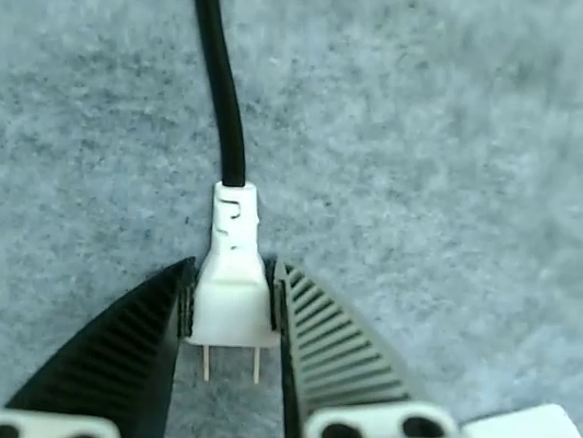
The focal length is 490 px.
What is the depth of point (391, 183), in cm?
11.7
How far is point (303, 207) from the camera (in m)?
0.121
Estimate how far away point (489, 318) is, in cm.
13.5
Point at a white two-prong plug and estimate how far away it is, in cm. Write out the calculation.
Pixel: (231, 291)
Edges: (232, 346), (239, 188)
Size in the image = sqrt((239 - 232)^2 + (346 - 188)^2) = 158 px
Physical size ≈ 4.1 cm
Depth = focal length * physical size / size in the image = 490 * 4.1 / 158 = 12.7 cm
